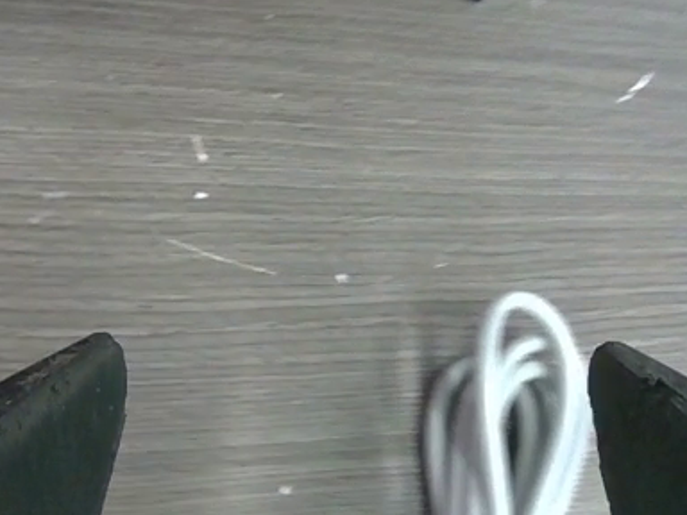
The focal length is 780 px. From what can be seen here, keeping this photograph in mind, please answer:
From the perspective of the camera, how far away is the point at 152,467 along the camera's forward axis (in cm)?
23.5

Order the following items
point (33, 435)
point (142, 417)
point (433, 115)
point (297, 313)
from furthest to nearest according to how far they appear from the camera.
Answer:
1. point (433, 115)
2. point (297, 313)
3. point (142, 417)
4. point (33, 435)

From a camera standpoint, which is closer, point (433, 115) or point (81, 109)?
point (81, 109)

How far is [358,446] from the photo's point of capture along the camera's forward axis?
25.1 cm

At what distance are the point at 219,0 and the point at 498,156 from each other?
0.12 metres

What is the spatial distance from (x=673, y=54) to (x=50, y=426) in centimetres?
31.4

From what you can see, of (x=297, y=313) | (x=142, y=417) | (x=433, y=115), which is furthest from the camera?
(x=433, y=115)

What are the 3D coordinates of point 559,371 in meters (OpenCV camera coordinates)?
(0.070, 0.037, 0.247)

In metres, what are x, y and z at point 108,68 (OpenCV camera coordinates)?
(-0.083, -0.066, 0.275)

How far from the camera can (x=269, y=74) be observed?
0.945 ft

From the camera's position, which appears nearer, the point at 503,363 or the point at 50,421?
the point at 50,421

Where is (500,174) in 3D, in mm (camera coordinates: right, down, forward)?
(60, -32, 296)

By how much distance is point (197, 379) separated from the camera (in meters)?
0.25

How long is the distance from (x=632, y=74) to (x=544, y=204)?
0.08 metres

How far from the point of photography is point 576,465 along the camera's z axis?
0.793ft

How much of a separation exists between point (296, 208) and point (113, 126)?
0.225 ft

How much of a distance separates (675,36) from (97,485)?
314mm

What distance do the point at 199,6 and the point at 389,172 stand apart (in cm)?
9.5

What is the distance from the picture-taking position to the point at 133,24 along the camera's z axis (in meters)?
0.28

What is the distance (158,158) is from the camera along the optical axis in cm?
26.8

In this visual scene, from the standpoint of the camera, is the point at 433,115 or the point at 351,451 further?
the point at 433,115

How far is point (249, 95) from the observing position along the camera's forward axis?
11.17 inches

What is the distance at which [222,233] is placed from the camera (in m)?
0.26
